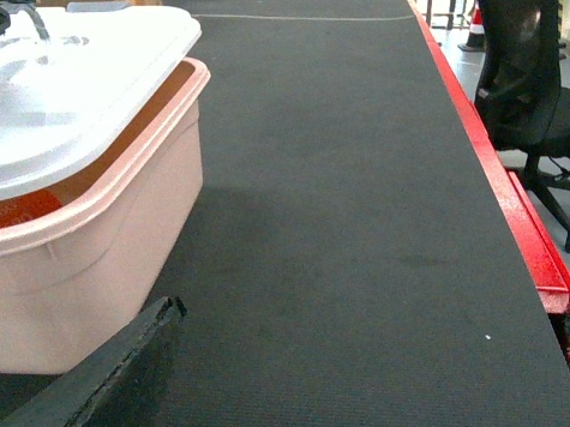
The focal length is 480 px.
**Guess how far the black office chair located at (537, 59) is from the lens. Use centimeters.**
144.8

**Out of point (399, 44) and point (400, 92), which is closer in?**
point (400, 92)

**Depth estimate for point (244, 149), please. Use centimeters.**
69.8

